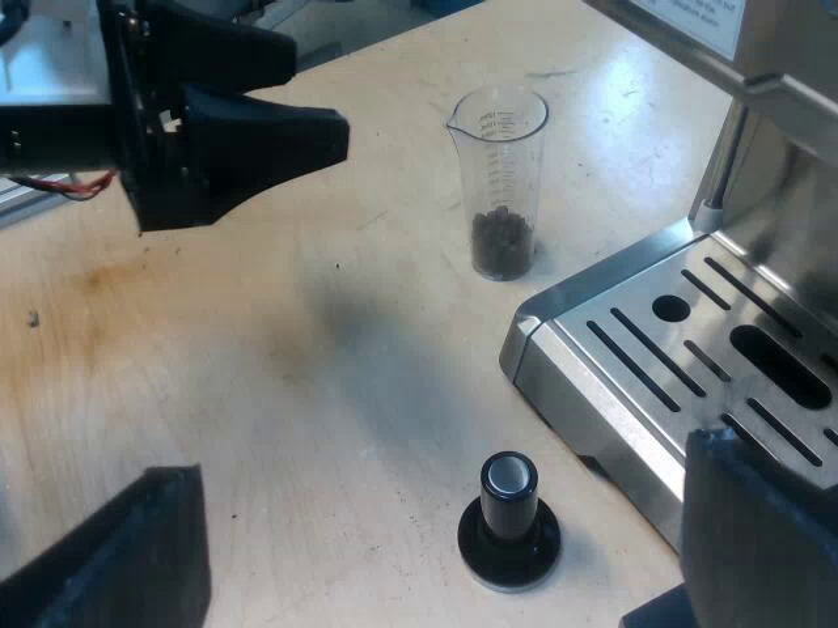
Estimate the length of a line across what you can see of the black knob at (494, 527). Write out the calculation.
True span ≈ 4.8 cm
Endpoints: (458, 542), (548, 506)
Apparent span = √((548 - 458)² + (542 - 506)²) = 97 px
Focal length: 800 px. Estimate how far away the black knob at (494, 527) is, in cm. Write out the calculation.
Distance from the camera = focal length · true span / apparent span = 800 · 4.8 / 97 = 39.6 cm
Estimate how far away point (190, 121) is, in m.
0.293
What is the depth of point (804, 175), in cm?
37.1
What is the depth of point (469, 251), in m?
0.530
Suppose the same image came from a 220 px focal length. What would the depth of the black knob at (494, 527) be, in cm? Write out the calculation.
Distance from the camera = focal length · true span / apparent span = 220 · 4.8 / 97 = 10.9 cm
